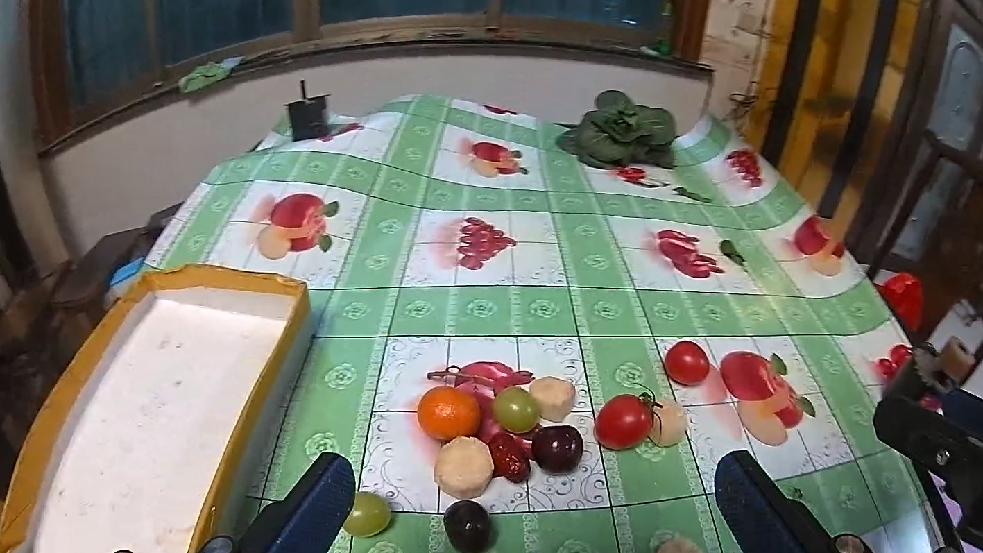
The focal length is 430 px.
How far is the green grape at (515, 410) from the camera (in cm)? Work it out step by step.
Real size ≈ 2.5 cm
Edge pixels: (501, 426), (530, 394)
Size in pixels = √((530 − 501)² + (426 − 394)²) = 43 px
Depth = focal length × real size ÷ size in pixels = 430 × 2.5 ÷ 43 = 25.0 cm
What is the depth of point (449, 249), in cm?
38.7
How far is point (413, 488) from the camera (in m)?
0.219
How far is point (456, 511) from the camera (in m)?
0.192
